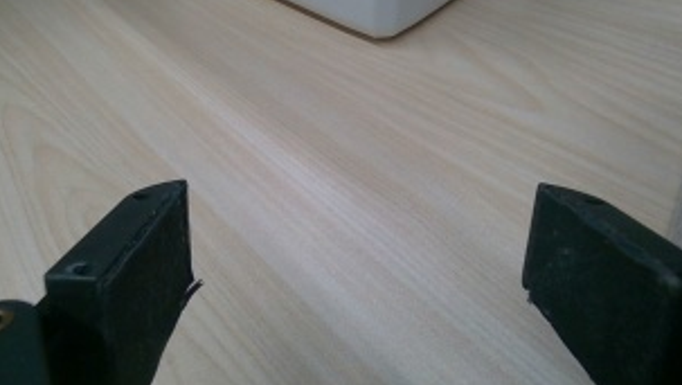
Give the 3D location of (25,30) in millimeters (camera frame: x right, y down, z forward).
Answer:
(-188, -97, 276)

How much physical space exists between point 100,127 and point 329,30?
127mm

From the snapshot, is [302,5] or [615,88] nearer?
[615,88]

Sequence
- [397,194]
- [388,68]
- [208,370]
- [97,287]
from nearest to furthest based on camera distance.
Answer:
[97,287] < [208,370] < [397,194] < [388,68]

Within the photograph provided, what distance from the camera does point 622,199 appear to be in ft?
0.593

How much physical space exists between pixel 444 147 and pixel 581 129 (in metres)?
0.057

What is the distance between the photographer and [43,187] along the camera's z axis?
195mm

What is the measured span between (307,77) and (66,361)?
18.8cm

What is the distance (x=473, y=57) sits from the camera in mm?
239

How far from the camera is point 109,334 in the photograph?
6.5cm

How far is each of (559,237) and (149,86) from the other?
21.1 cm

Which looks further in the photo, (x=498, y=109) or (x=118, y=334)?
(x=498, y=109)

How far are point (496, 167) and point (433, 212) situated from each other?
0.034 m

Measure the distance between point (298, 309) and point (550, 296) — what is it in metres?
0.089

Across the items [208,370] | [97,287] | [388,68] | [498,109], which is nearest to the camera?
[97,287]

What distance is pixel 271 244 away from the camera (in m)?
0.174

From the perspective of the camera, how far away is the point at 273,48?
0.825 feet

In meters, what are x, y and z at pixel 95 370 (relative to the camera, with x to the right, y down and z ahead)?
(-0.034, 0.025, 0.066)

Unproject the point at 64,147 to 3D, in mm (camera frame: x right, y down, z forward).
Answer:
(-124, -20, 211)

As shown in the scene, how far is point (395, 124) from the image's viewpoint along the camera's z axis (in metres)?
0.211

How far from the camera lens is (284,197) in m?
0.188

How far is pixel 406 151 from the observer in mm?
200

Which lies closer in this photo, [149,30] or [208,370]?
[208,370]
